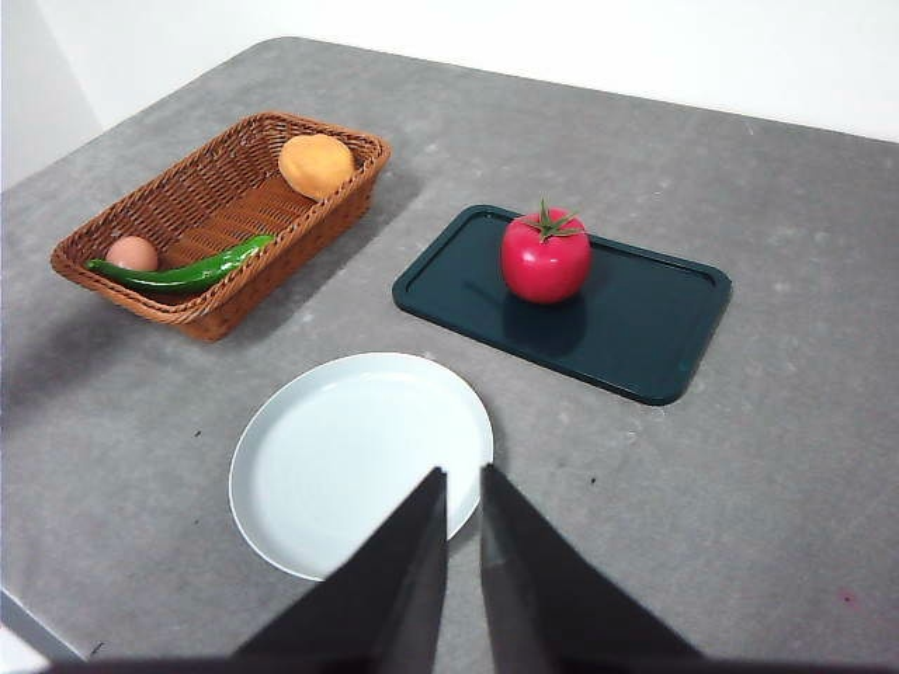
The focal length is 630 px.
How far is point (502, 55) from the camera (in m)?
0.851
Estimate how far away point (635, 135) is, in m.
0.726
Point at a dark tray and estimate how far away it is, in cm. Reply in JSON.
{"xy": [632, 336], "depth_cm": 51.6}
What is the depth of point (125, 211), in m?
0.607
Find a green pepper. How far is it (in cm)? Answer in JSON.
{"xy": [201, 274], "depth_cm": 56.5}
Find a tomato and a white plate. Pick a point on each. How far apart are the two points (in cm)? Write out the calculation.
Tomato: pixel (544, 252), depth ≈ 50.4 cm
White plate: pixel (344, 441), depth ≈ 46.9 cm
Difference in the image plane ≈ 21.1 cm
Depth difference = 50.4 - 46.9 = 3.5 cm
Straight-line distance = sqrt(difference in the image plane^2 + depth difference^2) = sqrt(21.1^2 + 3.5^2) = 21.4 cm
